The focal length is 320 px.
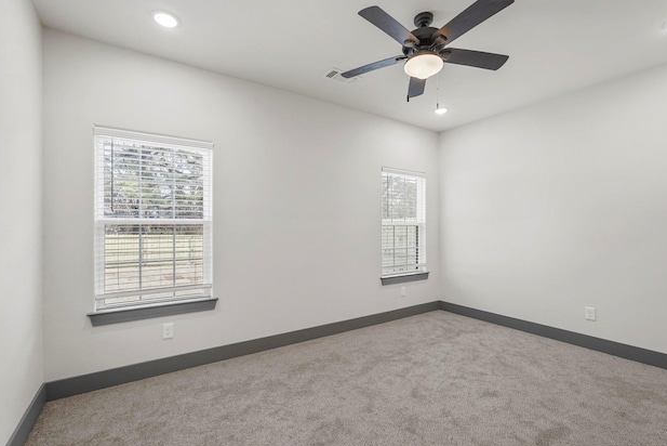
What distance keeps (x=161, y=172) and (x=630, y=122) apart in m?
4.48

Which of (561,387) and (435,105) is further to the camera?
(435,105)

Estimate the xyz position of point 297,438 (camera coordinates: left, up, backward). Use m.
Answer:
(0.22, -1.31, -1.94)

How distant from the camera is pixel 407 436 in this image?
1.95m

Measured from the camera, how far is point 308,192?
3.65m

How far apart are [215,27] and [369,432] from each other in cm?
301

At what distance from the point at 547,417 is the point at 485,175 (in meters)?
3.06

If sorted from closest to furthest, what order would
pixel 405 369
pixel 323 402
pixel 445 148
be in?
pixel 323 402 → pixel 405 369 → pixel 445 148

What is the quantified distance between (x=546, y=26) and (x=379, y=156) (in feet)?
7.34

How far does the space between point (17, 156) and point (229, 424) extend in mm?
2069

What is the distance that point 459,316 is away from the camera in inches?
180

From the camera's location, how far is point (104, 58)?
101 inches

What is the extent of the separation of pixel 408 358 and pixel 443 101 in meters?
2.90

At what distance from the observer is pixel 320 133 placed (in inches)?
148

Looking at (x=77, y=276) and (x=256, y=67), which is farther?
(x=256, y=67)

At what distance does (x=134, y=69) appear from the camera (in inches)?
106

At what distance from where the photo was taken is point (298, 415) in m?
2.17

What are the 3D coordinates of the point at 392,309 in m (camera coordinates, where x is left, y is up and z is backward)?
(-0.81, -1.18, -4.36)

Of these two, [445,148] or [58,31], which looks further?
[445,148]

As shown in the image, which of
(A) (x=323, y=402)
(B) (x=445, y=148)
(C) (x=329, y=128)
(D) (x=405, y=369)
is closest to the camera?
(A) (x=323, y=402)

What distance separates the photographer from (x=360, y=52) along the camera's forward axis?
2732 millimetres

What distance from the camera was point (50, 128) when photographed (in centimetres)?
237

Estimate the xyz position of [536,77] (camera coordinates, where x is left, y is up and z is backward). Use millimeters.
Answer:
(-2026, 1450, -3174)
